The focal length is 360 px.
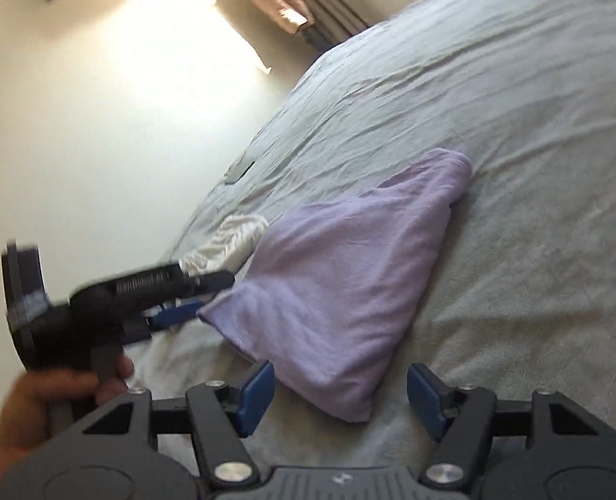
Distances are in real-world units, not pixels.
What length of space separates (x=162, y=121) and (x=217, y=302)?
177.8cm

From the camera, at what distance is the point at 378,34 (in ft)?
3.685

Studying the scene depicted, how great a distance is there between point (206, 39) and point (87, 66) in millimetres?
816

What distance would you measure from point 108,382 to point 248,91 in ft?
7.372

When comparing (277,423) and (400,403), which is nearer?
(400,403)

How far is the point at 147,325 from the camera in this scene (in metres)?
0.305

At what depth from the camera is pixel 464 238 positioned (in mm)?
187

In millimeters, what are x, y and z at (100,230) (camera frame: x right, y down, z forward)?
(-974, -110, 1484)

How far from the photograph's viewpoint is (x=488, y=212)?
18.3cm

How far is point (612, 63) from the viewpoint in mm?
170

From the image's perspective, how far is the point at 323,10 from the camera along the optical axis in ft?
7.228

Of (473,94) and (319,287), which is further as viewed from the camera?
(473,94)

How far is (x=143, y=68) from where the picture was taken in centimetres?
171.6

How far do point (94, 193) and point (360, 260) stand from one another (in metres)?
1.675

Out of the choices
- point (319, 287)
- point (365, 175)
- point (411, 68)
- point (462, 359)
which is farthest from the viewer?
point (411, 68)

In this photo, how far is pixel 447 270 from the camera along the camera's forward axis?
0.596 ft

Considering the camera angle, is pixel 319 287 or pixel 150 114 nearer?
pixel 319 287

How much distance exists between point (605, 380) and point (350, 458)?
0.384ft

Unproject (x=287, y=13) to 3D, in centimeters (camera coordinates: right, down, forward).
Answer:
(-17.8, -162.8, 208.2)

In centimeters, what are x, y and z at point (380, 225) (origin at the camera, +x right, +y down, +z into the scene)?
(4.7, -1.7, 23.3)

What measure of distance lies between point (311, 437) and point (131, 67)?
2140 mm

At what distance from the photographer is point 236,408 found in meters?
0.089

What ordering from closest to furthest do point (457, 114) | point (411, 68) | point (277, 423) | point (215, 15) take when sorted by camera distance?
point (277, 423) → point (457, 114) → point (411, 68) → point (215, 15)
